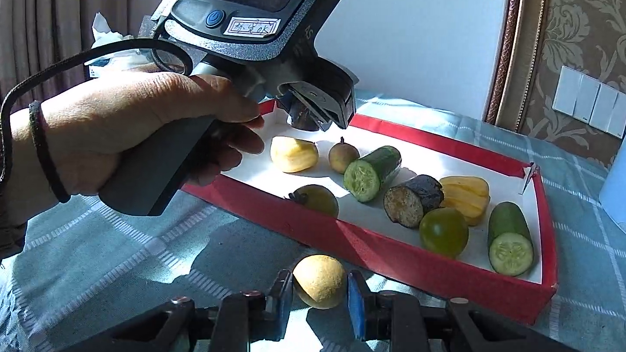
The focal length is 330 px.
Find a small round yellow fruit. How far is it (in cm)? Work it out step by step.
Location: (318, 276)
Edge pixels: (316, 255), (323, 309)
Apparent span = sqrt((323 - 316)^2 + (309 - 255)^2) = 54 px
True span: about 2.4 cm
Distance from the camera = focal length * true span / apparent span = 330 * 2.4 / 54 = 14.7 cm
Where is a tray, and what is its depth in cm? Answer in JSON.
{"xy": [256, 192], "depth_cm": 21.0}
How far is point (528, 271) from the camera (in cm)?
19.2
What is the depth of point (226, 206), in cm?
23.7
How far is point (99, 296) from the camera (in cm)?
16.2
